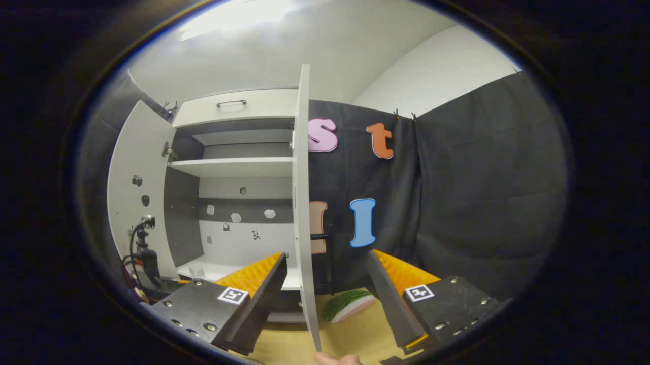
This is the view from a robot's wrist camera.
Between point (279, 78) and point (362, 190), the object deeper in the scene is point (279, 78).
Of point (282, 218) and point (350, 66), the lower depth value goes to point (282, 218).
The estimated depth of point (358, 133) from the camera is 91.6 centimetres.
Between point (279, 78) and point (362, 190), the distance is 173.9 centimetres.
